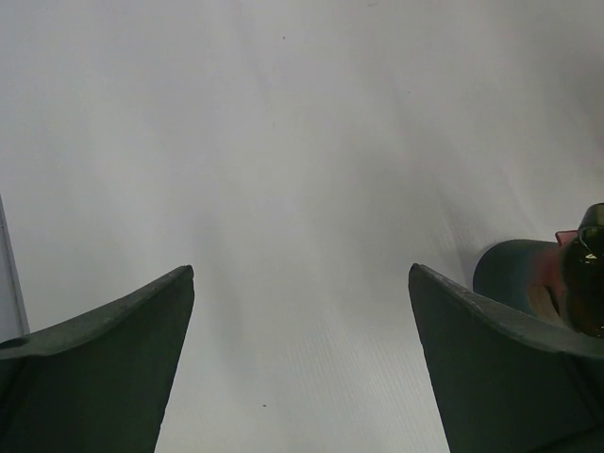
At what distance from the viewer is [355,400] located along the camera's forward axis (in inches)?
13.28

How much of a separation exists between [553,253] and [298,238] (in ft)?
0.696

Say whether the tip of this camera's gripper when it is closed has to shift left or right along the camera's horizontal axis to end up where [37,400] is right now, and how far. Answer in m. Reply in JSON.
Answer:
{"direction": "left", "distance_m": 0.044}

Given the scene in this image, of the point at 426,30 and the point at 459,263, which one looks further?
the point at 426,30

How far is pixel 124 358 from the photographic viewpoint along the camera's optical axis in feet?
0.302

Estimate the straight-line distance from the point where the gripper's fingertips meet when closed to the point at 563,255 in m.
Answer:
0.179

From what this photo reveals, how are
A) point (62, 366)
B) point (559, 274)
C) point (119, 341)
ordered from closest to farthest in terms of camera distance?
1. point (62, 366)
2. point (119, 341)
3. point (559, 274)

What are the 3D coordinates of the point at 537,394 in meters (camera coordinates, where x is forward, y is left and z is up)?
(0.068, -0.043, -0.031)

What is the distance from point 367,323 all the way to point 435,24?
0.330 m

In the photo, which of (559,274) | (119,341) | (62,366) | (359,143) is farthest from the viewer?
(359,143)

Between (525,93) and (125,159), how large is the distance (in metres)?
0.425

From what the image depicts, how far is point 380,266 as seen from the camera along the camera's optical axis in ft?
1.173

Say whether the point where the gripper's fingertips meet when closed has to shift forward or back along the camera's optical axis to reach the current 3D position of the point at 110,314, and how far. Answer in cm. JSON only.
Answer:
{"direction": "back", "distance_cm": 5.5}

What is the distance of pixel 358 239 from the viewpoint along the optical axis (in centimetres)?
36.3

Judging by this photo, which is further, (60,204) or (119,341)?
(60,204)

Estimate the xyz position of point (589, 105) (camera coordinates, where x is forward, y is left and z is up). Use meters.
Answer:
(0.380, -0.296, 0.129)

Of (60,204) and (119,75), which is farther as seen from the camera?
(119,75)

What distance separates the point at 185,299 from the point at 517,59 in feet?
1.398

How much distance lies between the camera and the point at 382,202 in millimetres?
368

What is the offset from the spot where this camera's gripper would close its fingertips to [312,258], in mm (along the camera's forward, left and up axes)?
(211, -9, -10)

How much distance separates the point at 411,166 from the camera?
374 millimetres

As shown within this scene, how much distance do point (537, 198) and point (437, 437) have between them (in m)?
0.248

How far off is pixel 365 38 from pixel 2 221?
1.410ft

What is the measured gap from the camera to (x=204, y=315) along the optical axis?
1.160ft

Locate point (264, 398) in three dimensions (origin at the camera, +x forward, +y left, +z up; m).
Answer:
(0.339, 0.037, -0.156)

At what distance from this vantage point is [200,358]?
347 millimetres

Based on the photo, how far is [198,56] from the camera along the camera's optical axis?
402 millimetres
